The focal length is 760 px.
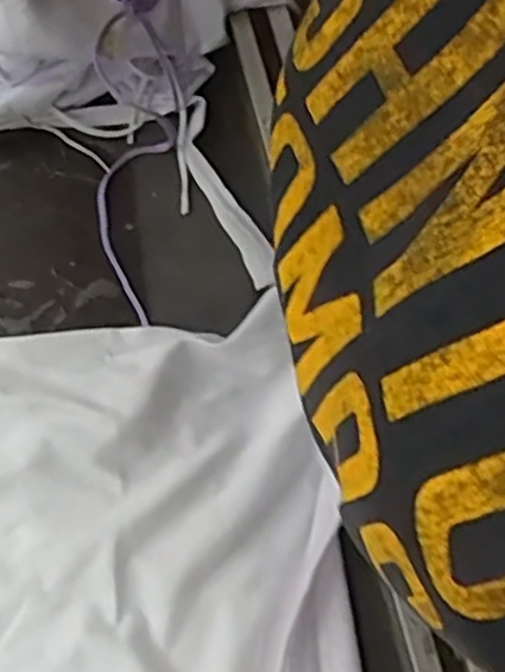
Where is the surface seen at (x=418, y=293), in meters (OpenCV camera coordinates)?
(0.054, -0.015, 0.255)

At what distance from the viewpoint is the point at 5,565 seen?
53.1 centimetres

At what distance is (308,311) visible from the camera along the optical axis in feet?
1.091

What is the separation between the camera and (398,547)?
0.910ft

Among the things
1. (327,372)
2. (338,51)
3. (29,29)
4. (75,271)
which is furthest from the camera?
(75,271)

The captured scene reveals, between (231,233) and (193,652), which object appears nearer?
(193,652)

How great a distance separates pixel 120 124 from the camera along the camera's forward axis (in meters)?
0.606

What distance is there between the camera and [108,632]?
20.74 inches

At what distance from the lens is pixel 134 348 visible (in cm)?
56.5

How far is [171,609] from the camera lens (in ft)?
1.742

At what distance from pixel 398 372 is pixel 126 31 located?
0.412 meters

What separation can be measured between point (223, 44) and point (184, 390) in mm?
289

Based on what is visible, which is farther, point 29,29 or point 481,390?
point 29,29

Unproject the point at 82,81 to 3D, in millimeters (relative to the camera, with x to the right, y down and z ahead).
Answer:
(-136, -204, 580)

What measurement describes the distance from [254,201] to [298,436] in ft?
0.583

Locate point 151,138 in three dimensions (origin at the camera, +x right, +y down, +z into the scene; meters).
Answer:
(-0.083, -0.162, 0.601)

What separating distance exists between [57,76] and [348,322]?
38.8 cm

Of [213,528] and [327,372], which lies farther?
[213,528]

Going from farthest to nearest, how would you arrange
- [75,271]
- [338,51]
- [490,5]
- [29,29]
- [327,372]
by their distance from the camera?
[75,271] > [29,29] > [327,372] > [338,51] > [490,5]

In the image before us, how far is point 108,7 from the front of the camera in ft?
1.767

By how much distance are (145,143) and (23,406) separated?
0.228m

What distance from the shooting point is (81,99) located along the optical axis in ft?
1.946

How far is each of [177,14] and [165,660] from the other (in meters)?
0.467
